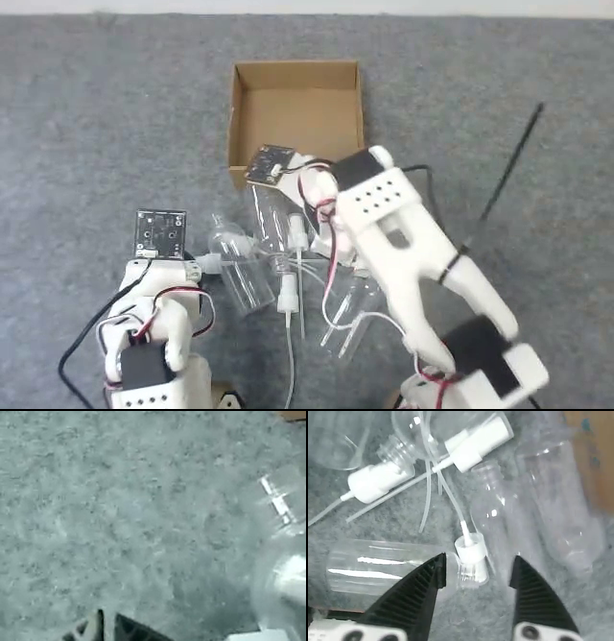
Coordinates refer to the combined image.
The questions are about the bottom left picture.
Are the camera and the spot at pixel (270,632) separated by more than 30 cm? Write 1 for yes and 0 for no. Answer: 0
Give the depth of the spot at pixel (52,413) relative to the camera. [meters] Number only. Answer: 0.228
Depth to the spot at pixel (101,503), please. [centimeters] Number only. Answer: 20.6
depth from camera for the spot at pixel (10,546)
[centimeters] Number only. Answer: 20.4
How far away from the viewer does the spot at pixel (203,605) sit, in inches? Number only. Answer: 7.2
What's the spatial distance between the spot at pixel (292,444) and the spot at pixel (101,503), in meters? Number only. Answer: 0.076
